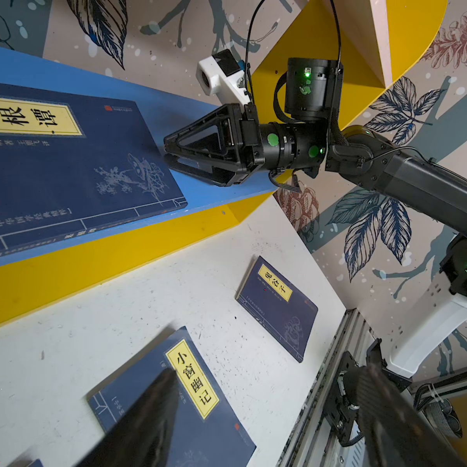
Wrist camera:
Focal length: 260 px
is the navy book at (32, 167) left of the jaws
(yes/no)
yes
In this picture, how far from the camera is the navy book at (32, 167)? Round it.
approximately 20 centimeters
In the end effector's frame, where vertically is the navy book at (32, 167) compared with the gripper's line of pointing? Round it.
up by 4 centimeters
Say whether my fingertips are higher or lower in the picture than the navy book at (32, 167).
lower
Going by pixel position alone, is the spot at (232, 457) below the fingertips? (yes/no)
yes
